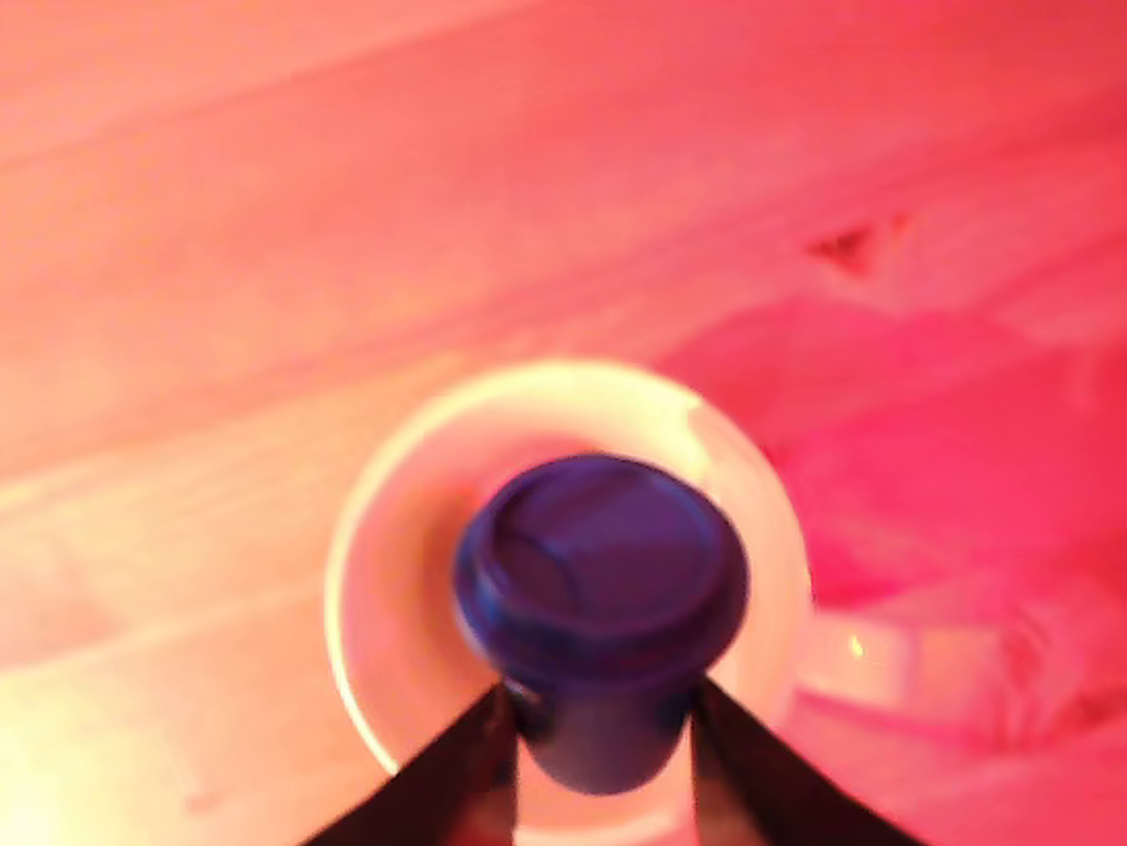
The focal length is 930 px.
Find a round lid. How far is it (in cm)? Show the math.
Pixel: (599, 568)
Edges: (454, 585), (744, 556)
Apparent span = sqrt((744 - 454)^2 + (585 - 556)^2) = 291 px
Actual span ≈ 3.0 cm
Distance = focal length * actual span / apparent span = 930 * 3.0 / 291 = 9.6 cm
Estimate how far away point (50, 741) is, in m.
0.23
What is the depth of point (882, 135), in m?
0.24
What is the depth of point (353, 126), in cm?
24.0
